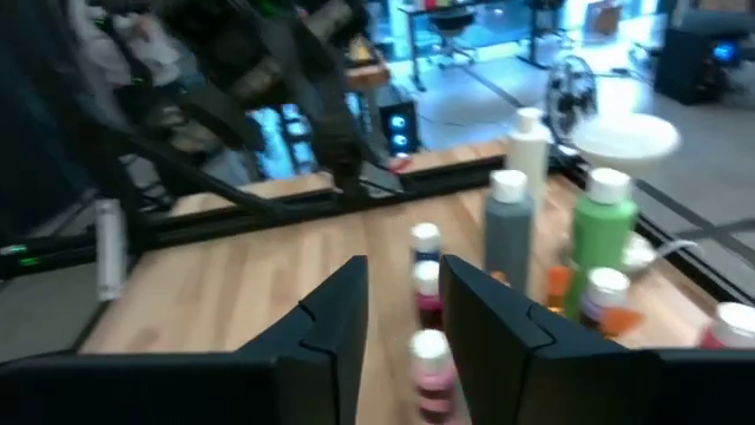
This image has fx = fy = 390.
Question: How far forward must the end effector still travel before its fingertips come level with the pink-banded bottle at [433, 372] (m)? Reply in plain English.
Answer: Around 0.13 meters to go.

Question: What is the vertical displacement of the pink-banded bottle at [433, 372] from the gripper axis in the end effector's frame (m)? Reply in plain English.
Answer: About 0.16 meters down.

Question: The gripper tips — how far from the tall green bottle at [606, 207] (m)? Reply in plain English.
Answer: My estimate: 0.30 meters.

Question: Estimate how far the pink-banded bottle at [433, 372] sits to the left or right of the gripper tips. I need it in m. Reply in plain English.
Answer: 0.03 meters to the right to line up with the pink-banded bottle at [433, 372].

